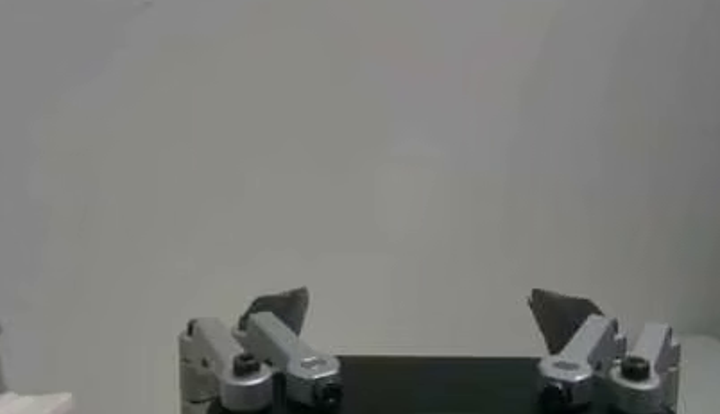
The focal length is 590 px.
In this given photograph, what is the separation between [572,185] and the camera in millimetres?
608

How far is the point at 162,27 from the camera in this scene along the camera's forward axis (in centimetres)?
59.6

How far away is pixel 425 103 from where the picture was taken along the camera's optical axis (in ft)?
1.97

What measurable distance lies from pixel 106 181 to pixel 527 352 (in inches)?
18.66

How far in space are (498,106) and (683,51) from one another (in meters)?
0.21

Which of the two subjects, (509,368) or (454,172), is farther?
(454,172)

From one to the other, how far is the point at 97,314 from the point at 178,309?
0.271 ft

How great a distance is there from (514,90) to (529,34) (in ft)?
0.20

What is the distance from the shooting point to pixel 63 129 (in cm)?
61.0

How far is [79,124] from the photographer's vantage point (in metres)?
0.61

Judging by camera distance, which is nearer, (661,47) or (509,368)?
(509,368)

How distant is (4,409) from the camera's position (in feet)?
0.87

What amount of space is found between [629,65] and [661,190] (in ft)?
0.45

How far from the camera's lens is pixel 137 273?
623 mm

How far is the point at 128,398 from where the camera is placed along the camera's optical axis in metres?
0.63

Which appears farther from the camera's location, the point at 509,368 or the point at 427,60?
the point at 427,60

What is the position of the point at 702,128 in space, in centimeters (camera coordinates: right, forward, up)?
(36.8, 60.0, 8.4)

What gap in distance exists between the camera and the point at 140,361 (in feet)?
2.07

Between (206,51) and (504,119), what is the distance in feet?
1.03

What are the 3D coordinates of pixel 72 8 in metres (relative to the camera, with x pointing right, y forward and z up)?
(-0.291, 0.596, 0.202)

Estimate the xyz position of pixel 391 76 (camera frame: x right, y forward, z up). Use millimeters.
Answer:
(33, 596, 135)
